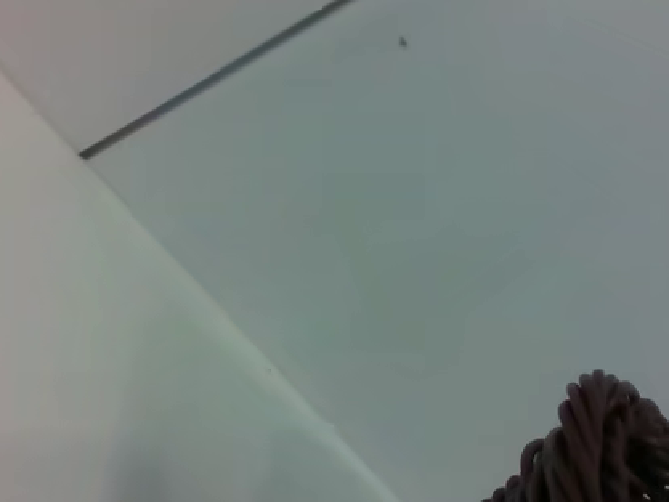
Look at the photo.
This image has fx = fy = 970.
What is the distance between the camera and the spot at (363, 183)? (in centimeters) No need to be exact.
41 cm.
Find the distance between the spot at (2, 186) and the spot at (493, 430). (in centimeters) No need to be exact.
29 cm.
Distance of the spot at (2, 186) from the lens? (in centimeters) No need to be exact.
33 cm.
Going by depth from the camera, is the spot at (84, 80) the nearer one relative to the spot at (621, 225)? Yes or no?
Yes.
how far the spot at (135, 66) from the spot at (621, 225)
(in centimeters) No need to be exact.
22 cm.
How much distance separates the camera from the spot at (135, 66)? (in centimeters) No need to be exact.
37 cm.
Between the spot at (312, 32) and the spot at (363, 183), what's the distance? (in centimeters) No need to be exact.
7 cm.
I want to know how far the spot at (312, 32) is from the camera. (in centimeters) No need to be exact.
37 cm.
